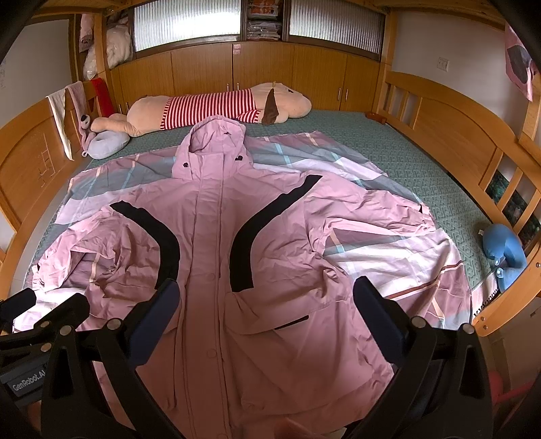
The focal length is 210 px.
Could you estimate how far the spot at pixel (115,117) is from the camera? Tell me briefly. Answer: Maybe 85.2 centimetres.
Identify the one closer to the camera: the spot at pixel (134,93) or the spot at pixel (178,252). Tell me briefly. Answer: the spot at pixel (178,252)
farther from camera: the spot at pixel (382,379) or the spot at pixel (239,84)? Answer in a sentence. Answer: The spot at pixel (239,84) is more distant.
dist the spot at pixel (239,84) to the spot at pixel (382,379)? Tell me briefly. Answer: Best guess: 146.3 centimetres.
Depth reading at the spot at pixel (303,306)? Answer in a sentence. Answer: It's about 29.7 centimetres away.
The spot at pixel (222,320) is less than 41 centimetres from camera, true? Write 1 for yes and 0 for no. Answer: 1
